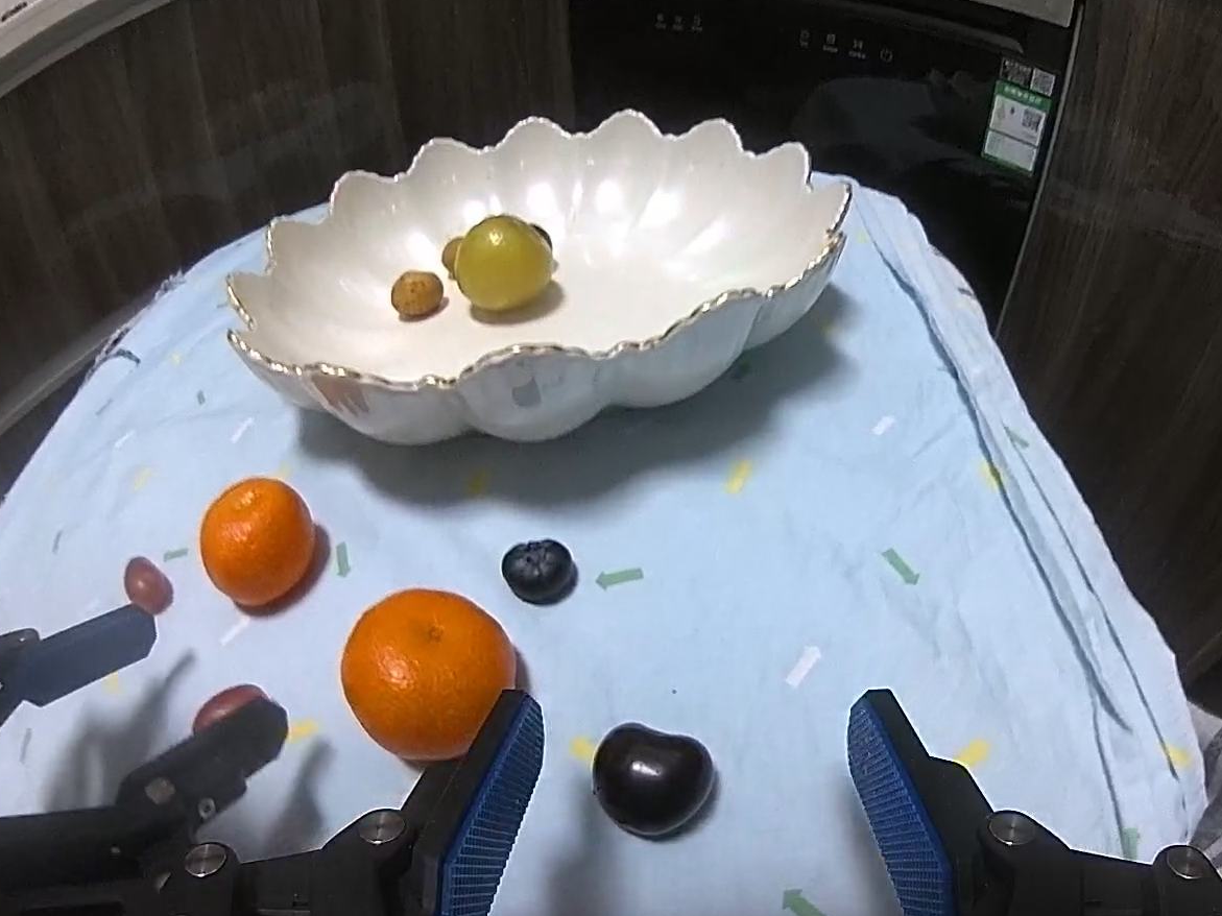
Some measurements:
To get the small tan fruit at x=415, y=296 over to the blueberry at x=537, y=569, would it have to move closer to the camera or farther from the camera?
Closer
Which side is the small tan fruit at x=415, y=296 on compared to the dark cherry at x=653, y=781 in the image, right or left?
Left
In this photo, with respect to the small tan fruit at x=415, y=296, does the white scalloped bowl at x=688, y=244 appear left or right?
Right
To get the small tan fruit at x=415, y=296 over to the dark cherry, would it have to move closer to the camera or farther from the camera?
Closer
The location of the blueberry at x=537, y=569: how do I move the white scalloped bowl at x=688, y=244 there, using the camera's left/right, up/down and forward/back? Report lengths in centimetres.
4.3 cm to the left, then 16.6 cm down, then 13.6 cm back
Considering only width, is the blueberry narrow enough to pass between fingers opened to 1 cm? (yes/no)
No
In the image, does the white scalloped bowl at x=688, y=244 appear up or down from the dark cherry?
Up
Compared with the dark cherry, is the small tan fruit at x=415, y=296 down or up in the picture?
Up
